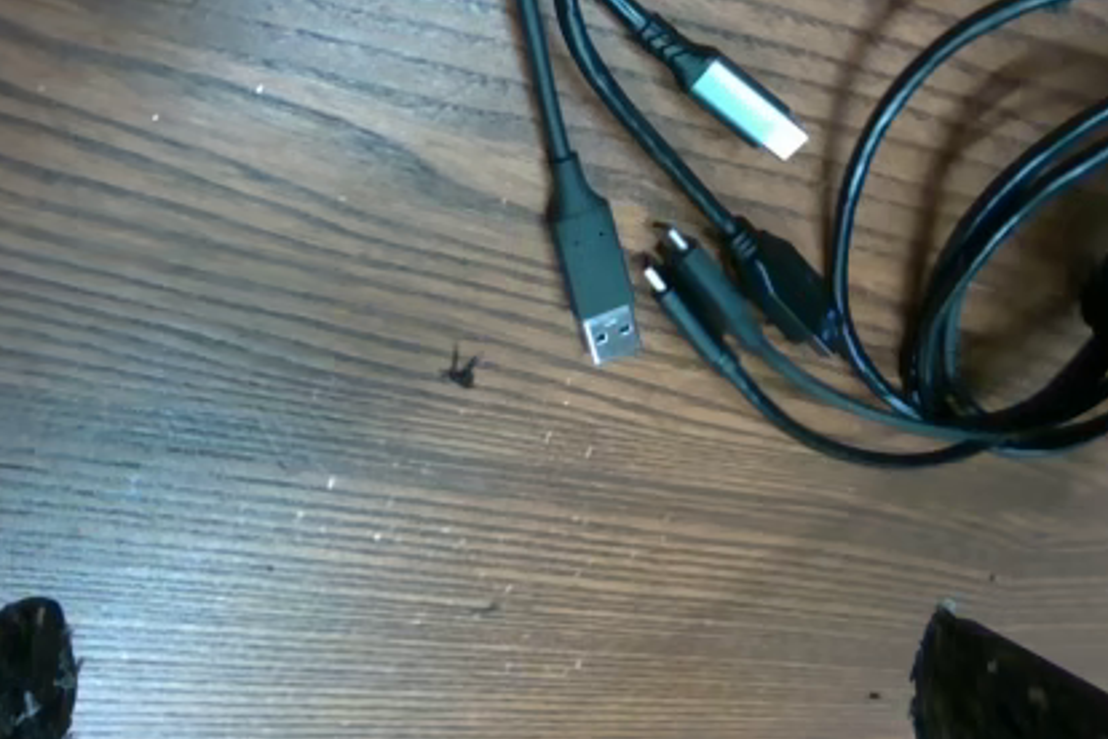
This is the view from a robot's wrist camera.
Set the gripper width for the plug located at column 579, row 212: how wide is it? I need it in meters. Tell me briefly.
The width of the plug located at column 579, row 212 is 0.015m.
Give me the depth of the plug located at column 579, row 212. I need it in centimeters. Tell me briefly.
The distance between the lens and the plug located at column 579, row 212 is 19.1cm.
